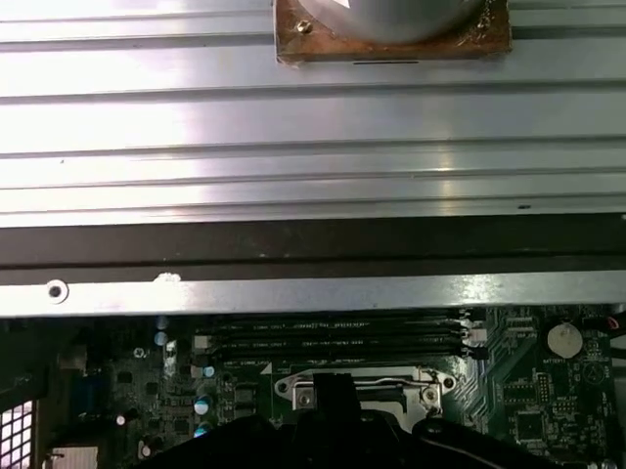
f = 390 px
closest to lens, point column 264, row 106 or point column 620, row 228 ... point column 620, row 228
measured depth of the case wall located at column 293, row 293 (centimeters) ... 7.8
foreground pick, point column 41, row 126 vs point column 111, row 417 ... point column 111, row 417
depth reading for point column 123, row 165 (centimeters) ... 25.8
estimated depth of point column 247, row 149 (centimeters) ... 25.9
